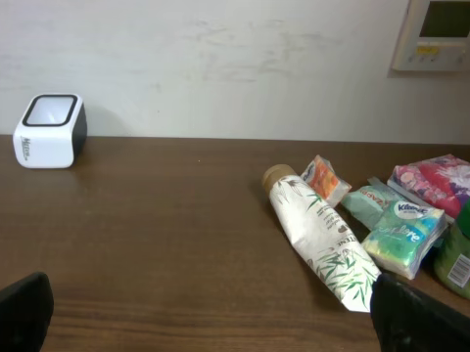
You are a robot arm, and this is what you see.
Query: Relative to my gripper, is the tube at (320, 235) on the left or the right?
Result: Right.
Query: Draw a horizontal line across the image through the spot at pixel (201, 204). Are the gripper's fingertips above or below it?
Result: Below.
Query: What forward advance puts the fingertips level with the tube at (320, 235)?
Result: Approximately 8.2 in.
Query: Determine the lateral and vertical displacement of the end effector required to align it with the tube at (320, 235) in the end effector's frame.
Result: Right by 4.6 in; down by 5.0 in.
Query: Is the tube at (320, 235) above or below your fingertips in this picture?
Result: Above.
